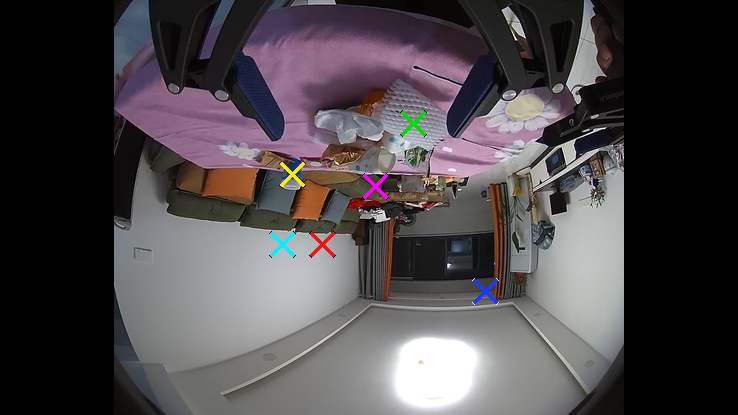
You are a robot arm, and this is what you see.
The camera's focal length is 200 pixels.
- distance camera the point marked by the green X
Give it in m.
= 0.26
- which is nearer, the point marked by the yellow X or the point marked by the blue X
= point marked by the yellow X
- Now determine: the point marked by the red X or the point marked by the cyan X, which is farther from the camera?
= point marked by the red X
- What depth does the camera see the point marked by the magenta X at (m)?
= 2.54
